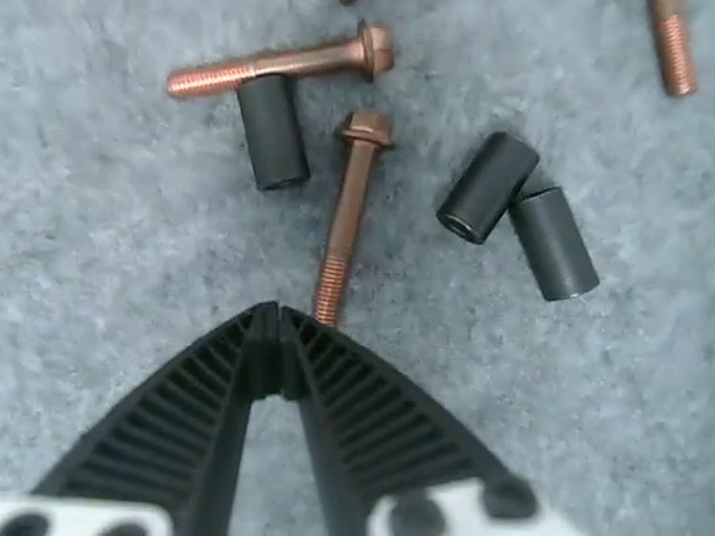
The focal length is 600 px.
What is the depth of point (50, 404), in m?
0.176
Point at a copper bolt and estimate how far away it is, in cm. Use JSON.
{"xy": [347, 220], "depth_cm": 17.4}
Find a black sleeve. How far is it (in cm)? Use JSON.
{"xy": [272, 133], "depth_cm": 16.8}
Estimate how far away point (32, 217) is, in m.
0.178
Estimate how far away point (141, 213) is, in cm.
17.8
